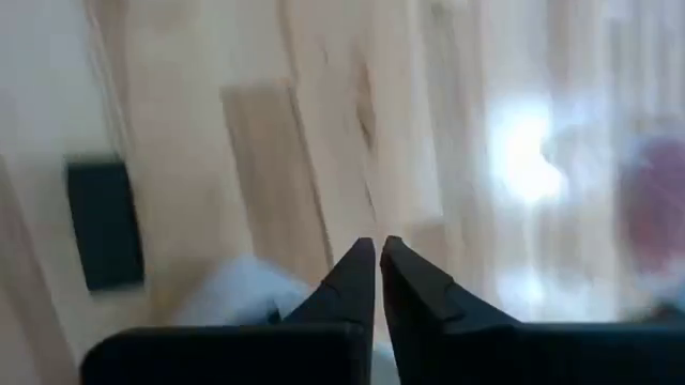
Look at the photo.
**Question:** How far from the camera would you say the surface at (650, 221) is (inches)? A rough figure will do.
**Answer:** It's roughly 14 inches from the lens.

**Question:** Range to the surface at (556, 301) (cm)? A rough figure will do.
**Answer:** Its depth is about 34 centimeters.

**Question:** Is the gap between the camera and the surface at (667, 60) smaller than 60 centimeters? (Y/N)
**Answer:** Y

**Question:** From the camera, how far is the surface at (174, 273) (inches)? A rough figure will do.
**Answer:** Somewhere near 7 inches.

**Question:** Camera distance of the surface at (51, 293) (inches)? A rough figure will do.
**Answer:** Around 6 inches.

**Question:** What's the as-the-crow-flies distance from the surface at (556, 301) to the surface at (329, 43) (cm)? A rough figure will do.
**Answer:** That's roughly 32 centimeters.

